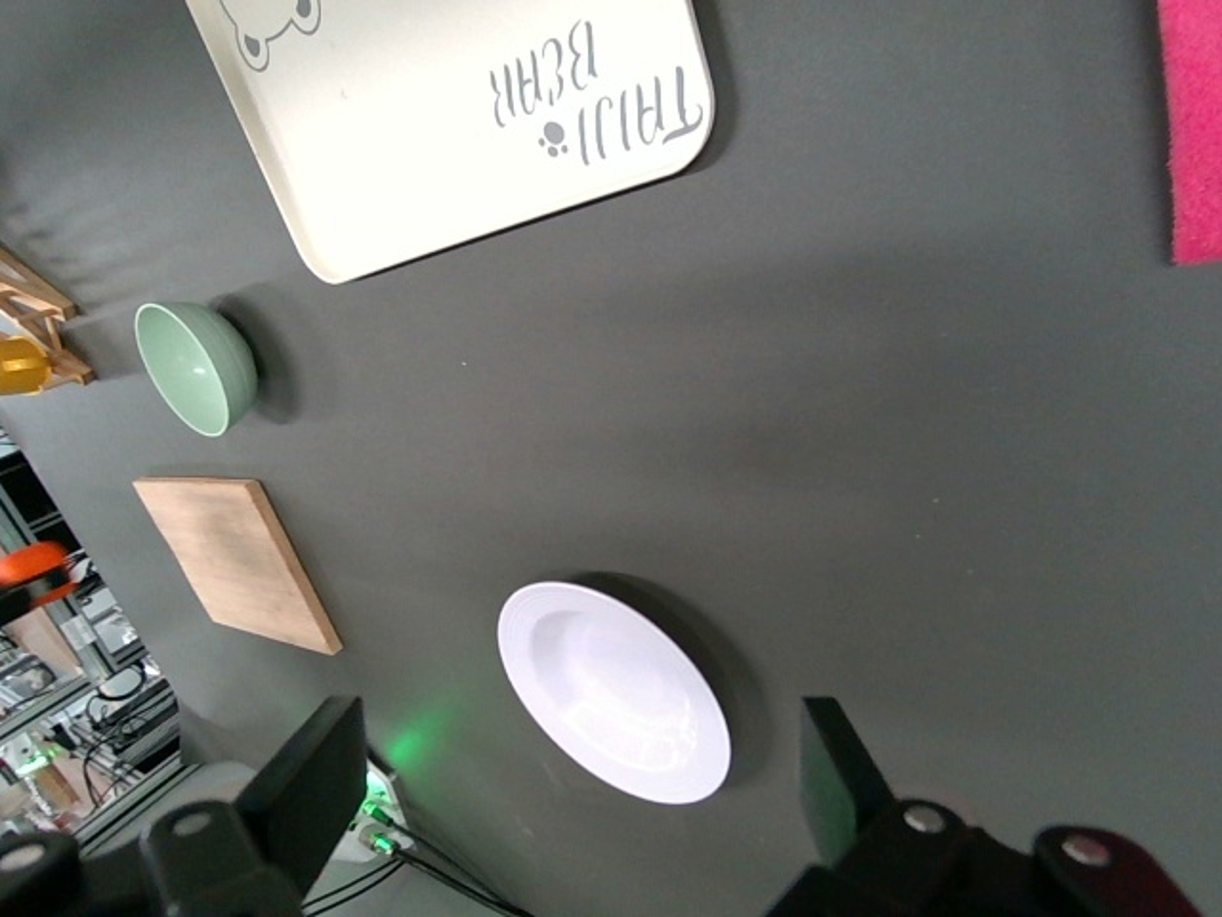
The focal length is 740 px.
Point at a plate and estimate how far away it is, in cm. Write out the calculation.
Pixel: (617, 696)
Edge pixels: (515, 592), (713, 791)
Size in pixels = sqrt((713 - 515)^2 + (791 - 592)^2) = 281 px
True size: about 21.6 cm
Distance from the camera = focal length * true size / size in pixels = 740 * 21.6 / 281 = 56.9 cm
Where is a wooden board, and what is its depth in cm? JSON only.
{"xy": [222, 530], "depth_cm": 92.4}
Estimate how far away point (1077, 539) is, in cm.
36.2
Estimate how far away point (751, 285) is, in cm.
39.7
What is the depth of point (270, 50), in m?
0.51
